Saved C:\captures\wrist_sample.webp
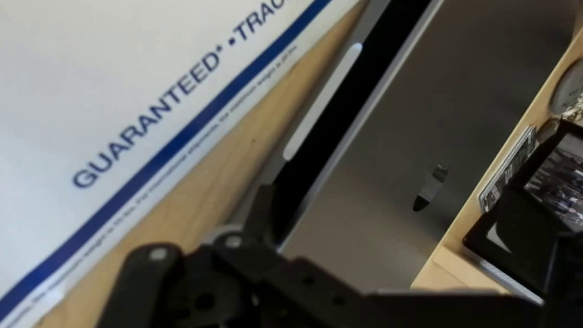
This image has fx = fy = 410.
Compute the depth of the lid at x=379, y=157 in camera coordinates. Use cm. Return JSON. {"estimate_cm": 19.6}
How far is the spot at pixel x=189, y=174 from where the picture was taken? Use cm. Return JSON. {"estimate_cm": 14.8}
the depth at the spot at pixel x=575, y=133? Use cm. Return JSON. {"estimate_cm": 44.1}
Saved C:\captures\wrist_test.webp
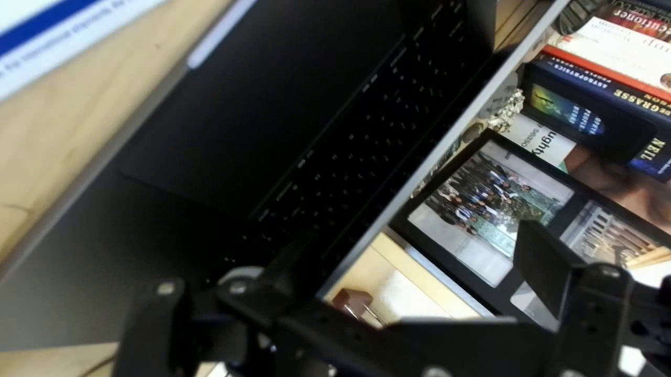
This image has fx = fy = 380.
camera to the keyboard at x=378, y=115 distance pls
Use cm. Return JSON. {"estimate_cm": 28.3}
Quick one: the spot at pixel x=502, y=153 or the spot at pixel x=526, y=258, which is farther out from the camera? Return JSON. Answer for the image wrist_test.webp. {"estimate": "spot at pixel x=502, y=153"}
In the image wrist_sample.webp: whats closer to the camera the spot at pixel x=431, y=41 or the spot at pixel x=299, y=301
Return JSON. {"estimate": "spot at pixel x=299, y=301"}
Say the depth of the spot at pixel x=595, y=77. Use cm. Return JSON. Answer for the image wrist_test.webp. {"estimate_cm": 41.4}
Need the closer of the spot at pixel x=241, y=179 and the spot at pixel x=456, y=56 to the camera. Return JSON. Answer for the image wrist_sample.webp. {"estimate": "spot at pixel x=241, y=179"}
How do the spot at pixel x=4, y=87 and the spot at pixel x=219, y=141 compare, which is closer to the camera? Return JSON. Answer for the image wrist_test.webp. {"estimate": "spot at pixel x=4, y=87"}
